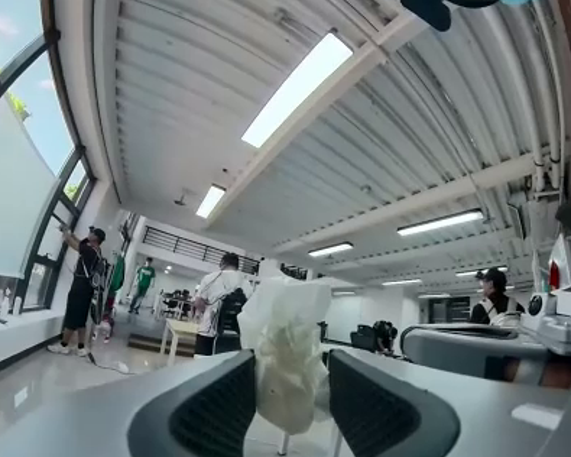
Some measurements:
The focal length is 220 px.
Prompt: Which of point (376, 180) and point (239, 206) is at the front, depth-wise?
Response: point (376, 180)

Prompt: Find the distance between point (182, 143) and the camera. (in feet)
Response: 8.4

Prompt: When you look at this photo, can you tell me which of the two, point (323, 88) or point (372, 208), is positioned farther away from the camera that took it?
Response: point (372, 208)

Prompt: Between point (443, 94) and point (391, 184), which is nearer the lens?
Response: point (443, 94)

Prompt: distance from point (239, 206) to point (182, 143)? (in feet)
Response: 5.3

